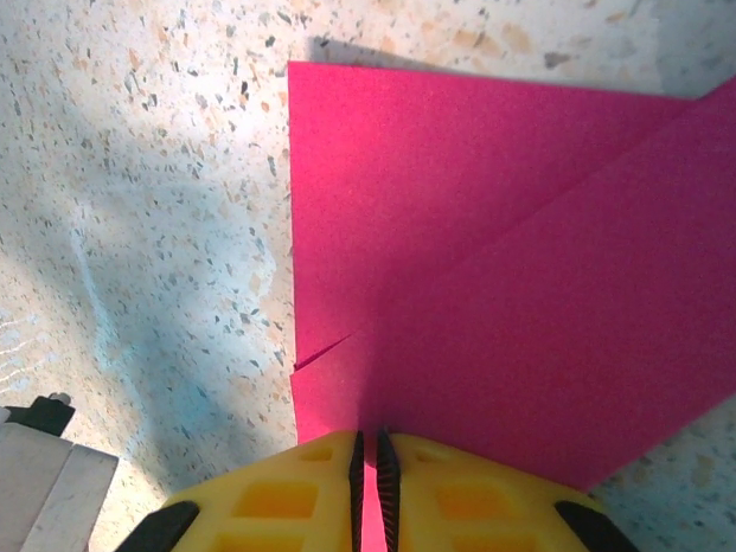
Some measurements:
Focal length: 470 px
From the viewpoint of this shot, is the folded pink paper at (520, 289) under 10 cm away? Yes or no?
yes
From the viewpoint of this shot, is the point at (42, 94) under 33 cm away? Yes or no?
yes
From the viewpoint of this shot, is the point at (45, 88) under 29 cm away? Yes or no?
yes
From the viewpoint of this shot, is the point at (301, 340) under 20 cm away? Yes or no?
yes
From the viewpoint of this shot, is the point at (241, 185) under 20 cm away? Yes or no?
yes
From the viewpoint of this shot, is the point at (318, 123) under 6 cm away? Yes or no?
no
